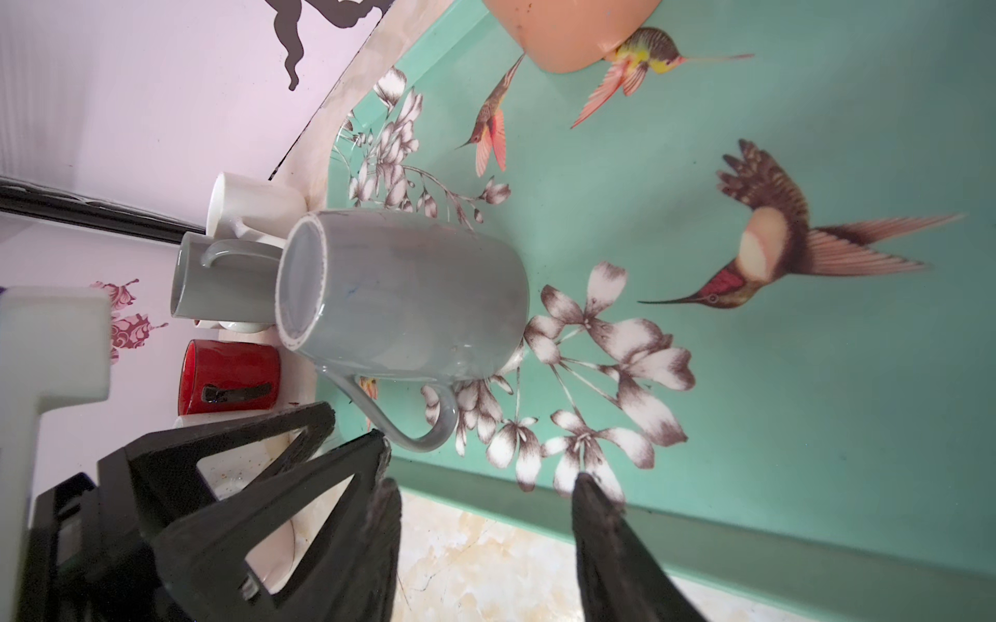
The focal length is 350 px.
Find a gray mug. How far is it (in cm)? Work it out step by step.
Location: (226, 270)
Endpoints: (221, 320), (229, 239)
Apparent size = √((229 − 221)² + (320 − 239)²) = 81 px
Physical size ≈ 8.1 cm
Depth = focal length × physical size / apparent size = 350 × 8.1 / 81 = 35.0 cm
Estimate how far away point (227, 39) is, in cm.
42.2
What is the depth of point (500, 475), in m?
0.193
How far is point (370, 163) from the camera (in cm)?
35.0
